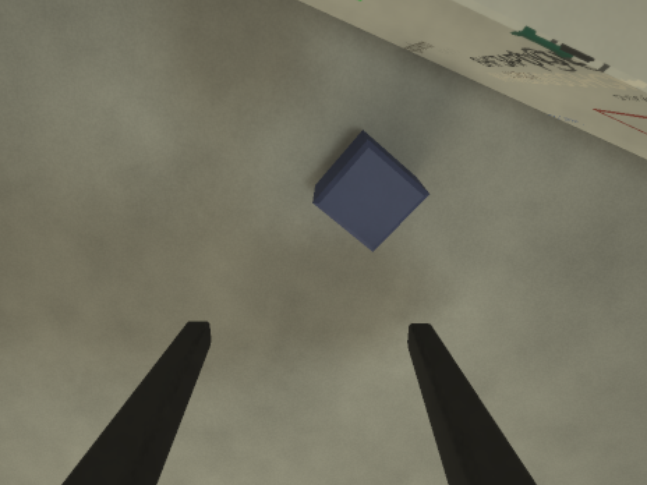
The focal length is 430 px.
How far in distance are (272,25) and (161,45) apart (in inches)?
1.37

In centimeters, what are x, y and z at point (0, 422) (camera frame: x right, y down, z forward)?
(-14.3, 8.0, 18.8)

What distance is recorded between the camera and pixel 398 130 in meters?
0.139

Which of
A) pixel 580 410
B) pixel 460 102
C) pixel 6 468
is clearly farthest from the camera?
pixel 6 468

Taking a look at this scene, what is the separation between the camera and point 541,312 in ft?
0.532

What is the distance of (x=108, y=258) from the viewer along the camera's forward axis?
0.158 meters

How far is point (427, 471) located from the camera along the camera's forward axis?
193 millimetres

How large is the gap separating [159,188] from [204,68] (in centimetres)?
4.3

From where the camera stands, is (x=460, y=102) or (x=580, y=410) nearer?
(x=460, y=102)

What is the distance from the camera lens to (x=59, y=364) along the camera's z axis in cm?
17.6

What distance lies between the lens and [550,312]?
0.532 ft

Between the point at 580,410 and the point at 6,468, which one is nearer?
the point at 580,410

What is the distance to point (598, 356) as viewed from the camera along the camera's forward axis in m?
0.169

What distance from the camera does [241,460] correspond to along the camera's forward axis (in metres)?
0.193

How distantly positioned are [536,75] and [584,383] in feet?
0.462

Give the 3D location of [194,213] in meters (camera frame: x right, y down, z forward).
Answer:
(-0.045, -0.010, 0.151)

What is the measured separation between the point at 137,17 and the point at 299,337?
12.1 centimetres
